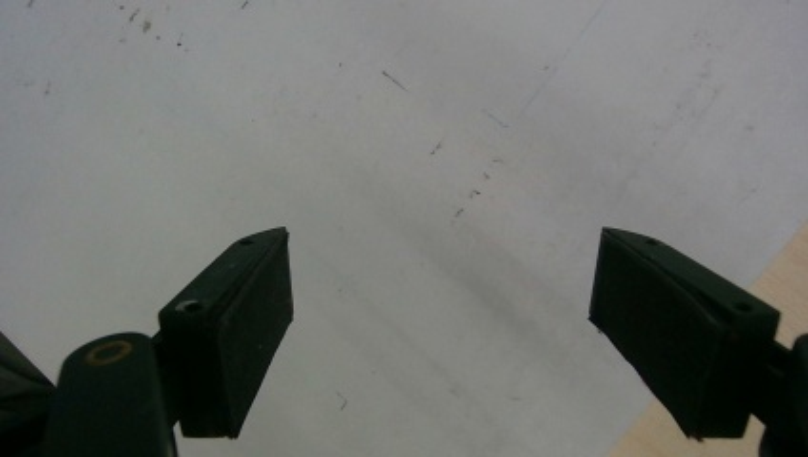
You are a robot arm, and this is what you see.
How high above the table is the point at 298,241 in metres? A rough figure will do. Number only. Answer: 0.00
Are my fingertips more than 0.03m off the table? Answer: Yes
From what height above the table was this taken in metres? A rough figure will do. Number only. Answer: 0.19
